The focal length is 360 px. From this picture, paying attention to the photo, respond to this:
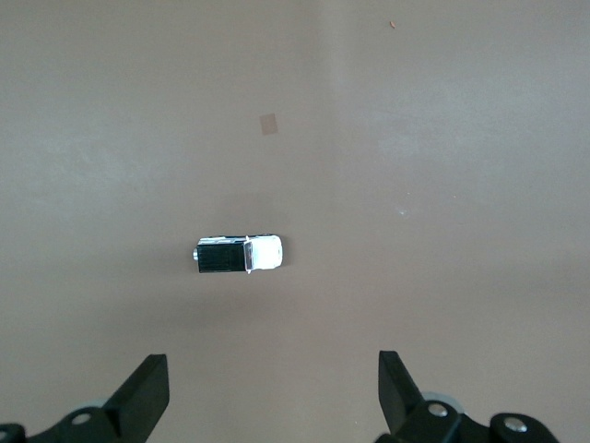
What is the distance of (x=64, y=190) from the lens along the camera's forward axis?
1.871ft

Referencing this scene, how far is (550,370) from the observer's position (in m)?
0.574

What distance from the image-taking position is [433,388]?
23.04 inches

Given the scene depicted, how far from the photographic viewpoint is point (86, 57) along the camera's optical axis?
1.783 feet

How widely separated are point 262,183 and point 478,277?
0.371 metres

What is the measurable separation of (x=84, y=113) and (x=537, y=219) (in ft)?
2.372

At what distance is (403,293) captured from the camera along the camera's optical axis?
568 mm

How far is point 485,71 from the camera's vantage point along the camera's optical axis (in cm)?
52.3

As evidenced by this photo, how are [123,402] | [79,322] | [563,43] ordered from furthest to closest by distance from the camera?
1. [79,322]
2. [563,43]
3. [123,402]

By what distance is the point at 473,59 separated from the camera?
522 mm

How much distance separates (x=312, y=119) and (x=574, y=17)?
400 millimetres

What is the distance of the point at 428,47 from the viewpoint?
522 mm

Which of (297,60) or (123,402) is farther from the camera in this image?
(297,60)

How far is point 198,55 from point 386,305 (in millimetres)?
485

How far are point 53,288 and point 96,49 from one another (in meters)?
0.391

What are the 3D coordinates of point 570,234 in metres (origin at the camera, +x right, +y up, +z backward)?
(0.420, -0.014, -0.547)

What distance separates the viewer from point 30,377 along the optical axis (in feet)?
2.010

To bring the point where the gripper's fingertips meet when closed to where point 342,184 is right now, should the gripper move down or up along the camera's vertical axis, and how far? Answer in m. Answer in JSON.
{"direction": "up", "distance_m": 0.126}

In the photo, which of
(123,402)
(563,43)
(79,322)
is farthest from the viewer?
(79,322)

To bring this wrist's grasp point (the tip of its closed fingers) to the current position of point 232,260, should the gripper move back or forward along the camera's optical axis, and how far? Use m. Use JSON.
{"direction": "forward", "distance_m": 0.359}

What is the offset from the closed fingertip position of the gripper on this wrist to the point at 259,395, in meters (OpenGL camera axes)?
(-0.054, -0.224, -0.436)

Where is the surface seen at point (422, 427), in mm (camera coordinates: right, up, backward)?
(34, -55, -97)

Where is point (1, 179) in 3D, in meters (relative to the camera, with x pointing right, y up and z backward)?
(-0.478, 0.074, -0.571)

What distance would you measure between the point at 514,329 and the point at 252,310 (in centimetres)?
42.4

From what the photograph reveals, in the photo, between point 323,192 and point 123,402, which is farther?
point 323,192

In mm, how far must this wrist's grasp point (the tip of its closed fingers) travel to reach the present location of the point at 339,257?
409

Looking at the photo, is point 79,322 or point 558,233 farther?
point 79,322
